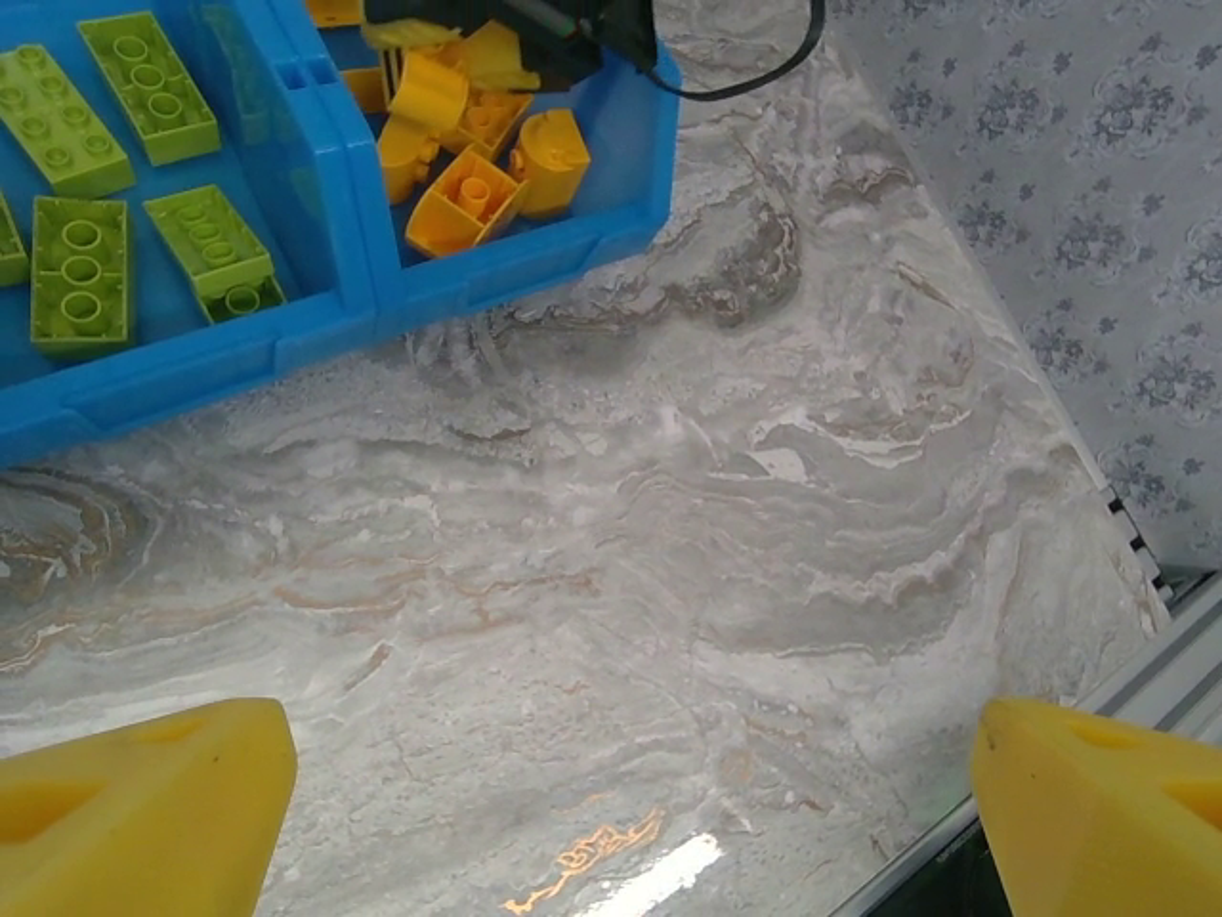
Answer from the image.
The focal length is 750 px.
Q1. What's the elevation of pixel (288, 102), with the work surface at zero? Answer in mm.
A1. approx. 111mm

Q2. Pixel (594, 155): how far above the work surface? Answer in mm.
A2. approx. 46mm

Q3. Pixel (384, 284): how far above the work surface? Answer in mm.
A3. approx. 63mm

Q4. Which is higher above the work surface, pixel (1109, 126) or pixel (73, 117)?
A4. pixel (1109, 126)

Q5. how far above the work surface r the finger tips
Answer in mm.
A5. approx. 247mm

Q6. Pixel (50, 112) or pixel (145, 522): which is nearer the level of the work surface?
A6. pixel (145, 522)

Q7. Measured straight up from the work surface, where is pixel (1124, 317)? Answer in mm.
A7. approx. 26mm

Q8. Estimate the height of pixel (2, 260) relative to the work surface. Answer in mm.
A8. approx. 24mm

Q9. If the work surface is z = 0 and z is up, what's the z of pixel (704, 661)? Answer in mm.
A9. approx. 0mm

